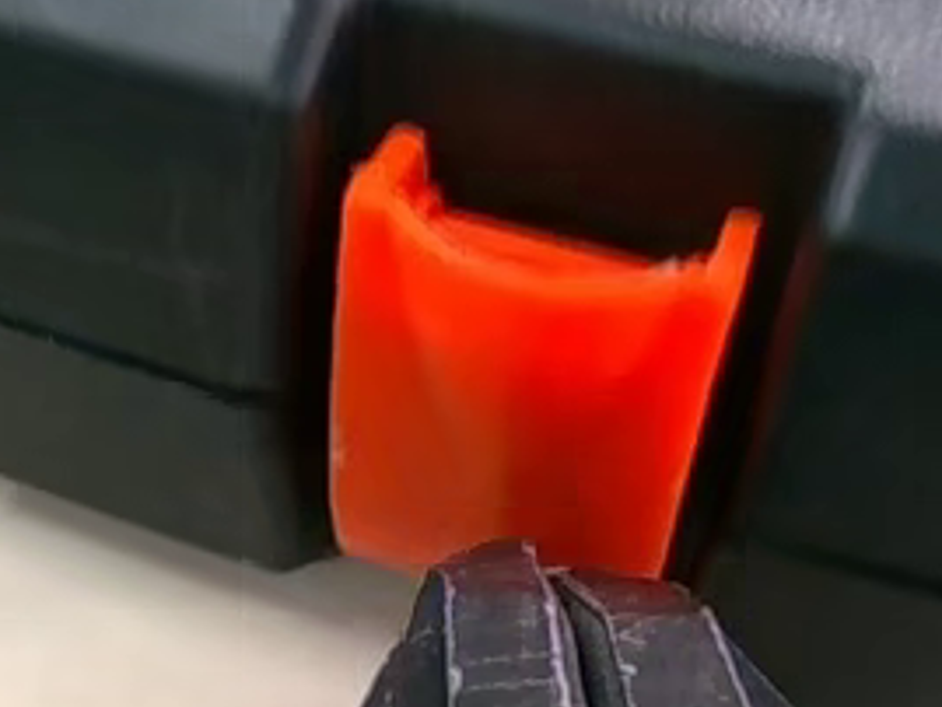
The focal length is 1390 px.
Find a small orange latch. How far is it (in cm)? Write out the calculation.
Position in the image: (523, 372)
Opposite edges: (338, 330), (701, 420)
Size in the image = sqrt((701 - 338)**2 + (420 - 330)**2) = 374 px
Real size ~ 2.6 cm
Distance = focal length * real size / size in the image = 1390 * 2.6 / 374 = 9.7 cm
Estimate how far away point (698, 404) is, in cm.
9.4
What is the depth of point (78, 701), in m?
0.124
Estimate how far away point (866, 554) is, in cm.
10.2
